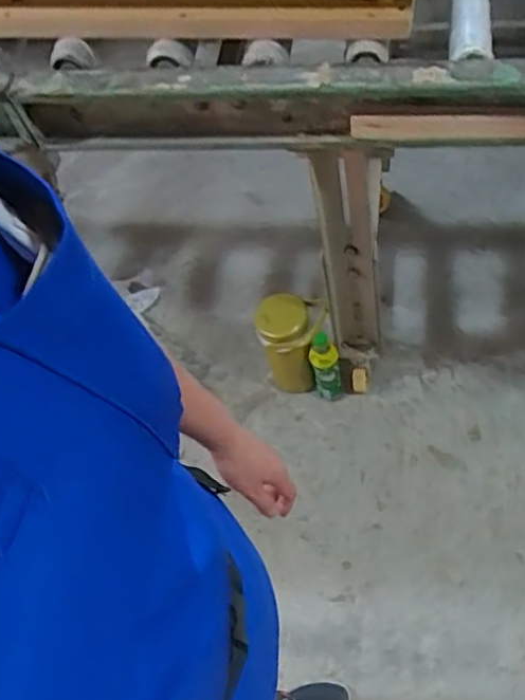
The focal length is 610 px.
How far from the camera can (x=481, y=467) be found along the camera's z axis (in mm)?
1321

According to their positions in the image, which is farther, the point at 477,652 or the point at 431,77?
the point at 477,652

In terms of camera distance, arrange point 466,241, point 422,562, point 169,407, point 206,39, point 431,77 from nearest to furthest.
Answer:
1. point 169,407
2. point 431,77
3. point 206,39
4. point 422,562
5. point 466,241

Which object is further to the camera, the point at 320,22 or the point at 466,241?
the point at 466,241

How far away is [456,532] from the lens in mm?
1260

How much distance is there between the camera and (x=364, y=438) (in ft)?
4.778

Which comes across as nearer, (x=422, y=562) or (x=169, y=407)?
(x=169, y=407)

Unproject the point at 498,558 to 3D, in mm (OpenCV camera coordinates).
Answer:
(500, 442, 1180)

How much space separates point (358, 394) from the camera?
58.34 inches

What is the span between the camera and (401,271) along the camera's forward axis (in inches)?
64.41

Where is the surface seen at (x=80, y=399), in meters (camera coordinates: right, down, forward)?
(-0.061, 0.020, 0.226)

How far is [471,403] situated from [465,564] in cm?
39.7

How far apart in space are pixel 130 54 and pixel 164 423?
86.4cm

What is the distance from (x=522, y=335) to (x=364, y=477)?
21.09 inches

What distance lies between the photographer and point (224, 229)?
186.9 cm

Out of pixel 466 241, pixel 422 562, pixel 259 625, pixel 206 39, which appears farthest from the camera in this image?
pixel 466 241

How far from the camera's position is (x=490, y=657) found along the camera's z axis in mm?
1072

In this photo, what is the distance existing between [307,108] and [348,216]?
8.53 inches

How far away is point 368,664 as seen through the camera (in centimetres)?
111.9

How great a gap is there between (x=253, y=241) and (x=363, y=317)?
55.4cm

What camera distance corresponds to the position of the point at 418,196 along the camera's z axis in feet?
6.454

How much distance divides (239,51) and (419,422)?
820mm

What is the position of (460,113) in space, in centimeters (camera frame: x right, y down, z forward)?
(29.8, -33.1, 95.3)
